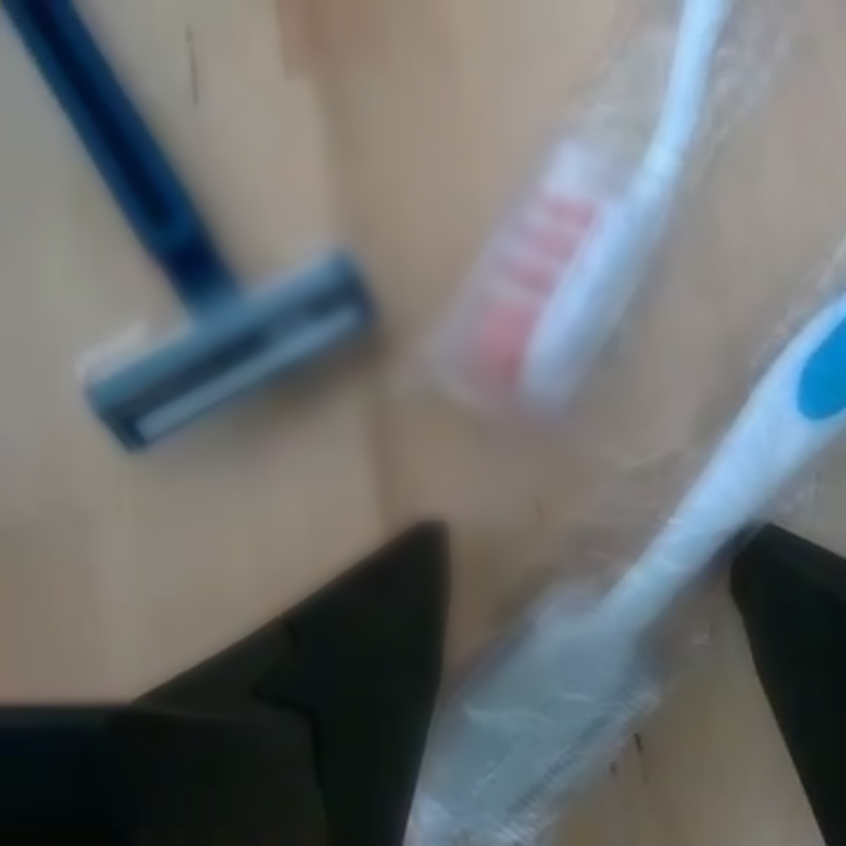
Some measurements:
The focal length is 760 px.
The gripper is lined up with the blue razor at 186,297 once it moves 6 centimeters to the left and 4 centimeters up.
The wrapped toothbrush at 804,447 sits 3 centimeters from the gripper's fingertips.
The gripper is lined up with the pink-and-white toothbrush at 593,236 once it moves 0 centimeters to the left and 4 centimeters up.
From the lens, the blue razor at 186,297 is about 11 centimeters away.
